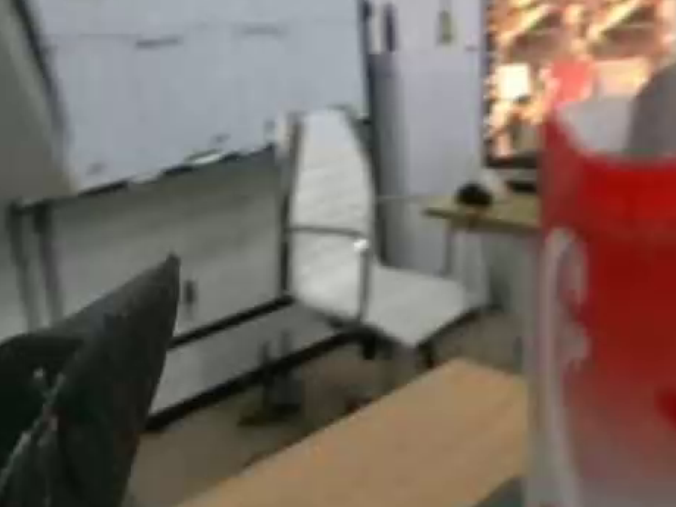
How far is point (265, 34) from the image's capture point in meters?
3.136

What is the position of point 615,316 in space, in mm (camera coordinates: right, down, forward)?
(140, 24, 350)

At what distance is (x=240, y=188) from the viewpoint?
129.52 inches

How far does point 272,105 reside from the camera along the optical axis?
3.177m

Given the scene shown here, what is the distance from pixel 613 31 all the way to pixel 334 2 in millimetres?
2002

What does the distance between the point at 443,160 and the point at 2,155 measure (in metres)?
2.512

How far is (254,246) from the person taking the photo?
3.354m

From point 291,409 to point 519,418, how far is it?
236.6 centimetres

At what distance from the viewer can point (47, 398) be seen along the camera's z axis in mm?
90

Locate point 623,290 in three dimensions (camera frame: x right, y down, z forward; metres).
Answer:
(0.141, 0.013, 0.341)

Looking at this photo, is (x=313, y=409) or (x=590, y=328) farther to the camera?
(x=313, y=409)

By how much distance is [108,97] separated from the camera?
107.52 inches

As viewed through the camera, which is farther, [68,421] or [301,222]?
[301,222]

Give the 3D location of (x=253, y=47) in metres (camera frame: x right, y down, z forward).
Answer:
(-0.350, -0.652, 3.108)

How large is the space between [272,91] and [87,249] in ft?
3.010

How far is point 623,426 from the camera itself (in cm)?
36.3

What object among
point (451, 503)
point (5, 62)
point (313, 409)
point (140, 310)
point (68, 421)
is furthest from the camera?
point (313, 409)

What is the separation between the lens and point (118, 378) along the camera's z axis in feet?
0.349

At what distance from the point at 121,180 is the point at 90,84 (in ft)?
0.908

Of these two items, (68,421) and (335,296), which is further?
(335,296)

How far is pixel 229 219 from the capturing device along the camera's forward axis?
3.270 m

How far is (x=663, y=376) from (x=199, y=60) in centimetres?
277.8

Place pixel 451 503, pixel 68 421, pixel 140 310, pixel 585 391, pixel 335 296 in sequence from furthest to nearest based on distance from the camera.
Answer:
1. pixel 335 296
2. pixel 451 503
3. pixel 585 391
4. pixel 140 310
5. pixel 68 421
